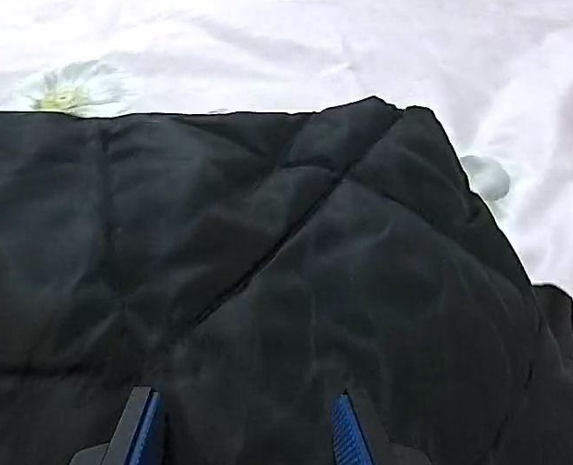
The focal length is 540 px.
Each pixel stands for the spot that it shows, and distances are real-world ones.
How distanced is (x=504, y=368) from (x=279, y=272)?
0.232 feet

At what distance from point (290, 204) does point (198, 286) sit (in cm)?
4.0

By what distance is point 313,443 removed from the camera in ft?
0.394

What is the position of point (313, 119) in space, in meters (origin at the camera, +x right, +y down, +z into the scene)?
(0.010, -0.041, 0.196)

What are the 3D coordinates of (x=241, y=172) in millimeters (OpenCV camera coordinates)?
(-14, -19, 174)

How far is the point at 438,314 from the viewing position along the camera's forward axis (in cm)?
14.8

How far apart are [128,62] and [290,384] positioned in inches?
13.34

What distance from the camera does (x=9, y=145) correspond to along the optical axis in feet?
0.583

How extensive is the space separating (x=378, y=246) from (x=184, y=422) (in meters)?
0.077

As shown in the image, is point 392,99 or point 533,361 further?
point 392,99

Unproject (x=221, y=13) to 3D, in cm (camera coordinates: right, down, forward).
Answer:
(-5.4, -19.3, 44.6)

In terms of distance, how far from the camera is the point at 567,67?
401 millimetres

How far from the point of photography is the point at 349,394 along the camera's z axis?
11.3 cm

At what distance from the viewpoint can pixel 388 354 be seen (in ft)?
0.454

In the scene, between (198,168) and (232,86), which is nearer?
(198,168)

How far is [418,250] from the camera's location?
161mm

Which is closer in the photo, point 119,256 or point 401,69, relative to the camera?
point 119,256

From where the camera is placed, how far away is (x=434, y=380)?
0.136 meters

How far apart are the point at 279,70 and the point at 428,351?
289 millimetres

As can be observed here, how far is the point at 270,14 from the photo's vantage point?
44.5 centimetres

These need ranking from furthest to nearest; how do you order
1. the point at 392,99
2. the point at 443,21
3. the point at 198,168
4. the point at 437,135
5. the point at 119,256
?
1. the point at 443,21
2. the point at 392,99
3. the point at 437,135
4. the point at 198,168
5. the point at 119,256

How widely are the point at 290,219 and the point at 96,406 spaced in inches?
3.09

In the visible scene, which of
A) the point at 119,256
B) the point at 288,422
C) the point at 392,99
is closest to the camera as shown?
the point at 288,422
